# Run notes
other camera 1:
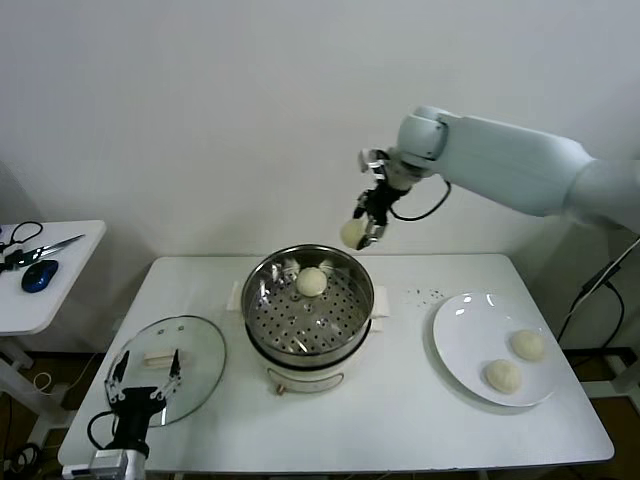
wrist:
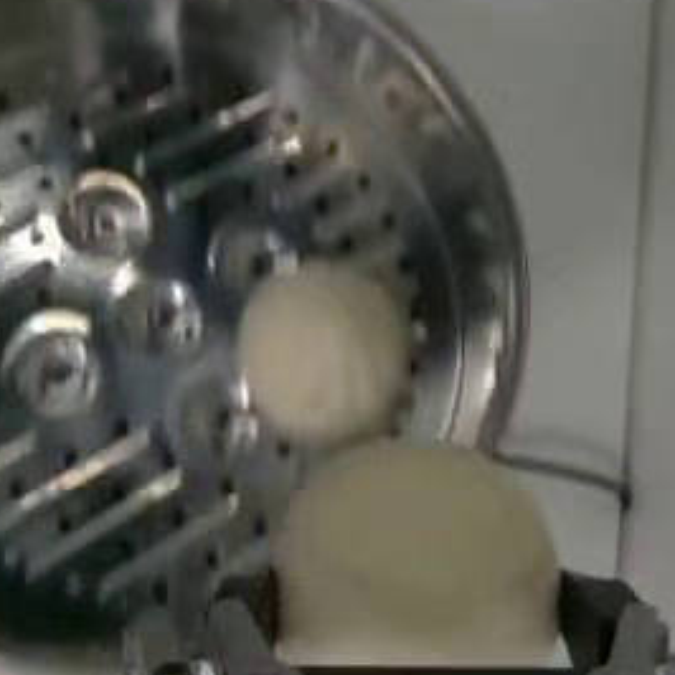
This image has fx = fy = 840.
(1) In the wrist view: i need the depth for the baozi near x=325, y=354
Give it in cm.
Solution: About 35.1 cm.
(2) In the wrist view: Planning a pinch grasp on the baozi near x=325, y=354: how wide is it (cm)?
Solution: About 7.3 cm.
